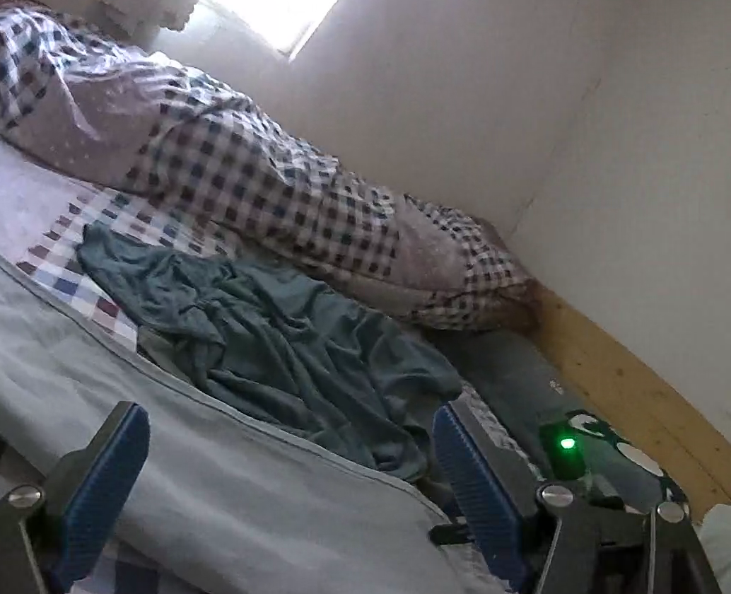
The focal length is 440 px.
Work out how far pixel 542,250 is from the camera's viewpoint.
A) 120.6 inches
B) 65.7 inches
B) 65.7 inches
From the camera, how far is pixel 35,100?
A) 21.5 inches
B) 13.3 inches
A) 21.5 inches
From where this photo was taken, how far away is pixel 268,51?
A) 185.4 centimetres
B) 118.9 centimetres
B) 118.9 centimetres
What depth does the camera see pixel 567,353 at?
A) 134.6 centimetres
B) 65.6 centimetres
A) 134.6 centimetres
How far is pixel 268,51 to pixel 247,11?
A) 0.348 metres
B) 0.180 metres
B) 0.180 metres
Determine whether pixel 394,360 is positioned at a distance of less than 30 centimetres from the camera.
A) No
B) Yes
A) No
